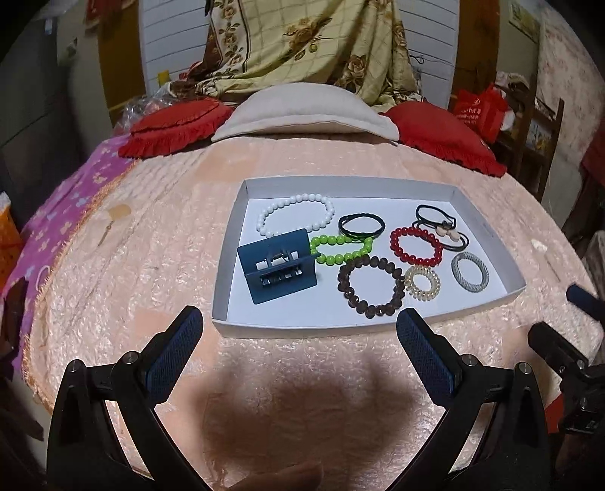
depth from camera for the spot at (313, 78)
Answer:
76.1 centimetres or so.
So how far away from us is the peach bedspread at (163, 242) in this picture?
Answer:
26.0 centimetres.
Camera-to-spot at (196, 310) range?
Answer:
Its depth is about 9.9 centimetres.
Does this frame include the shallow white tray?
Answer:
yes
